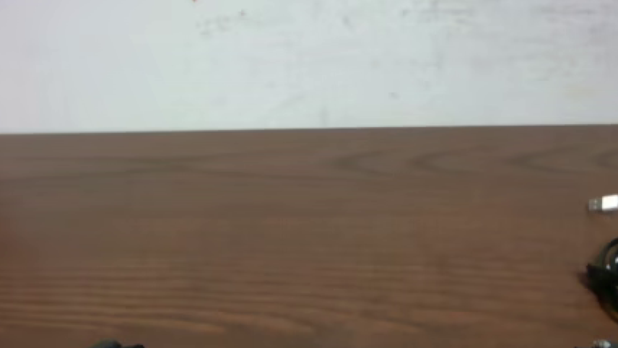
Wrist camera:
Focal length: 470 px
**Distance of the surface at (536, 208) from the lens (millimeters)? No need to be exact. Tell me briefly.**
About 420mm.

**Determine whether the surface at (363, 184) is located at a distance greater than 900mm from the camera. Reply YES or NO.**
NO

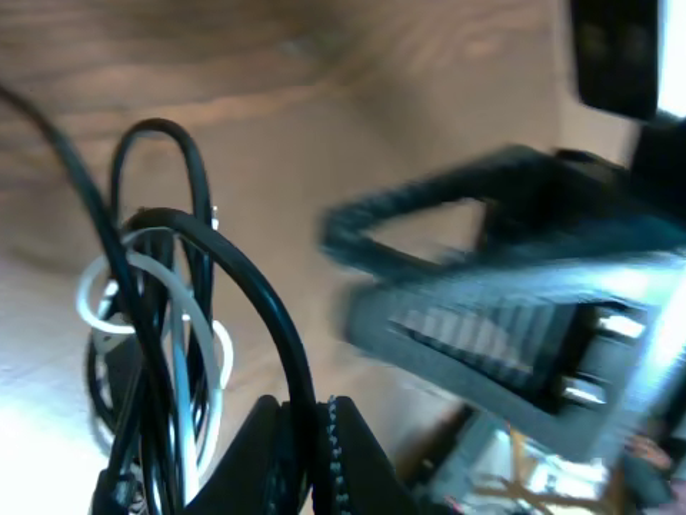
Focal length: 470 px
**Distance of the surface at (109, 139) from the lens (millimeters)? No need to be exact. Tell me briefly.**
About 258mm.

**Determine whether the surface at (673, 316) is located at a distance greater than 200mm from the camera. Reply YES or NO.**
NO

